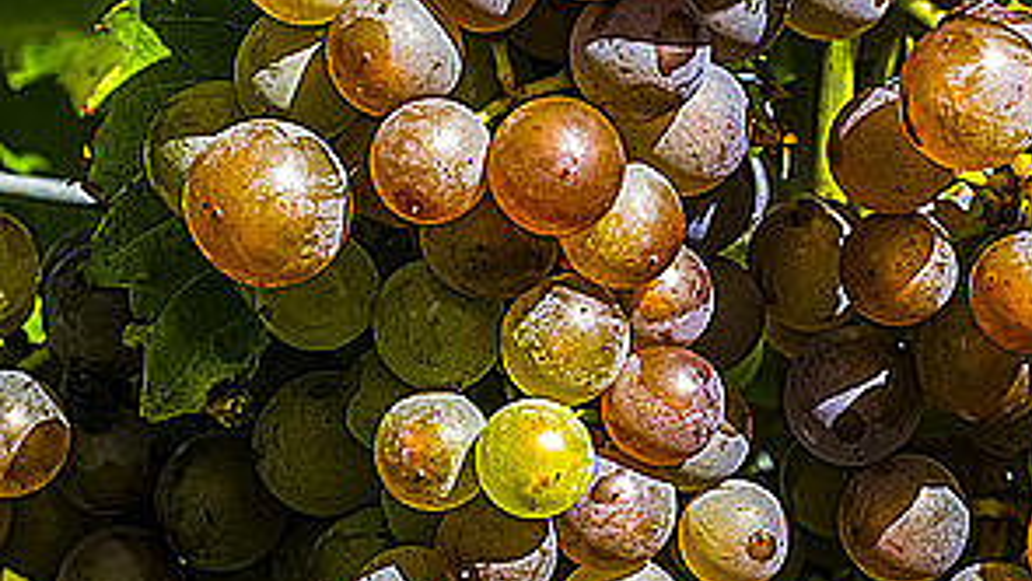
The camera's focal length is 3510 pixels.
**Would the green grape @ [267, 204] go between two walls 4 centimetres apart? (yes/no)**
yes

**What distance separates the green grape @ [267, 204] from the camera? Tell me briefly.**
It's roughly 33.4 centimetres from the lens.

